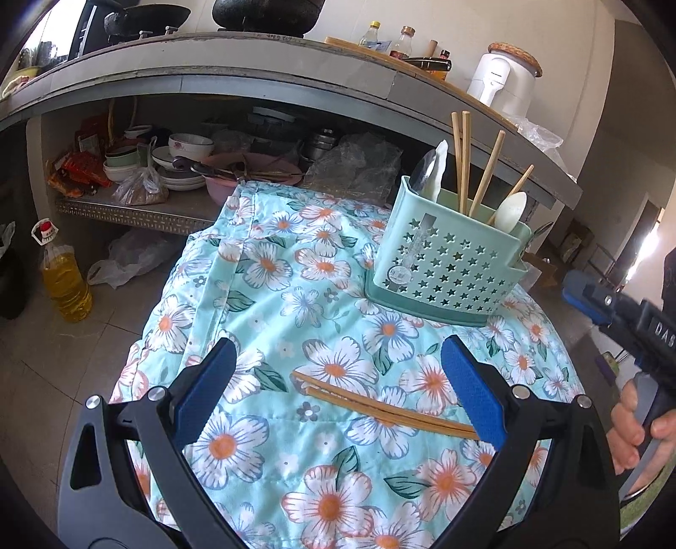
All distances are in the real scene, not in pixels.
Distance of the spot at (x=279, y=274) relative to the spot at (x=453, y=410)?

I get 0.235 m.

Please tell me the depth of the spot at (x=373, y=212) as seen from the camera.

The camera is 0.511 m from the spot at (x=373, y=212).

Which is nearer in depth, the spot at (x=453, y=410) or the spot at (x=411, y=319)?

Going with the spot at (x=453, y=410).

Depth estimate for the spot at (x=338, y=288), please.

That's 0.289 m.

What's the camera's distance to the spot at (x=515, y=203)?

The spot at (x=515, y=203) sits about 0.220 m away.

